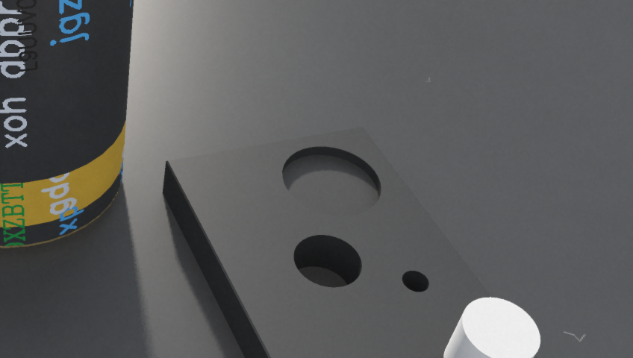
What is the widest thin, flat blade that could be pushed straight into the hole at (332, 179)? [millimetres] 36
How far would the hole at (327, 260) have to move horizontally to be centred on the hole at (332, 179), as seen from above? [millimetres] 39
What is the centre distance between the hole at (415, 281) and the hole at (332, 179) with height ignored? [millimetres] 50
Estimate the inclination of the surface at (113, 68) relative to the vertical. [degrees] 0
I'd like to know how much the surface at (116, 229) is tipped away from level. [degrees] 0
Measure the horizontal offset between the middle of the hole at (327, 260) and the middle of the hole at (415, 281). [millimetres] 29
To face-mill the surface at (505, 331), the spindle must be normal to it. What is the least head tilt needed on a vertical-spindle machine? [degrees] 0
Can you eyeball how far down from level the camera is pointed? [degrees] 41
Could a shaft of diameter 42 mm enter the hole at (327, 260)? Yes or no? No
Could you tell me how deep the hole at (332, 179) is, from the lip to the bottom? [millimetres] 4
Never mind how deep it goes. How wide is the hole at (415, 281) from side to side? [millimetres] 9
